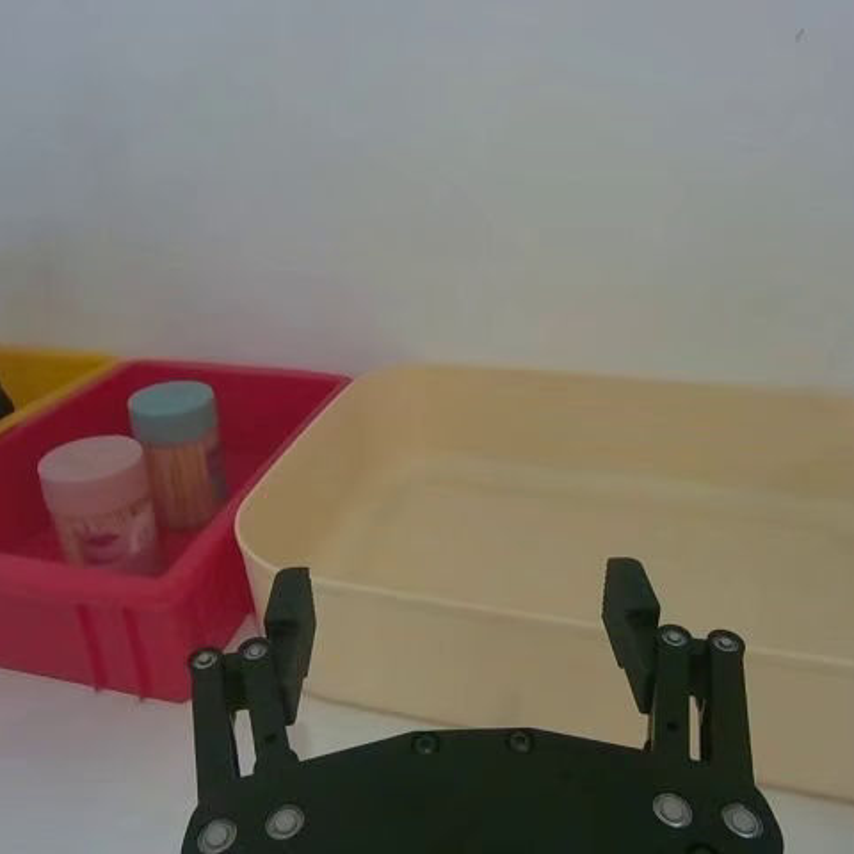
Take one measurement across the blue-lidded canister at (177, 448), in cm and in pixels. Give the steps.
Physical size ≈ 9.0 cm
Opposite edges: (168, 383), (190, 528)
Size in pixels = √((190 − 168)² + (528 − 383)²) = 147 px
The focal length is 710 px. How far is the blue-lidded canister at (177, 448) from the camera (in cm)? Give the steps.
Distance = focal length × physical size ÷ size in pixels = 710 × 9.0 ÷ 147 = 43.5 cm
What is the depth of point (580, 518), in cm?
45.1
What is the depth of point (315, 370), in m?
0.517
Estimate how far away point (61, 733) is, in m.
0.303
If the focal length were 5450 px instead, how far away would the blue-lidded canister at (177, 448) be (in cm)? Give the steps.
Distance = focal length × physical size ÷ size in pixels = 5450 × 9.0 ÷ 147 = 333.7 cm
